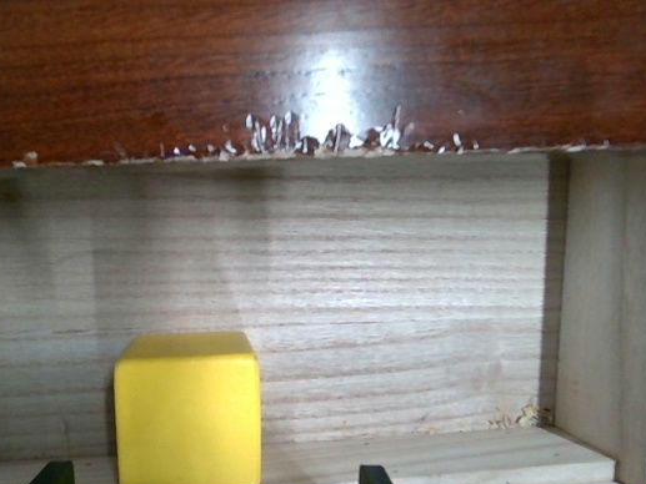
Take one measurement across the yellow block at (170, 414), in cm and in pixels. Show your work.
Real size ≈ 4.8 cm
Edge pixels: (117, 416), (260, 411)
Size in the image = √((260 − 117)² + (416 − 411)²) = 143 px
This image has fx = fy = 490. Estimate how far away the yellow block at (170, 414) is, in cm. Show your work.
Depth = focal length × real size / size in the image = 490 × 4.8 / 143 = 16.4 cm
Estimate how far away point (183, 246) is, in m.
0.20
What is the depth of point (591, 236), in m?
0.21
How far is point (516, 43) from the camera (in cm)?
12.6
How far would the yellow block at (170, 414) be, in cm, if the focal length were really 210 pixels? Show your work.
Depth = focal length × real size / size in the image = 210 × 4.8 / 143 = 7.0 cm
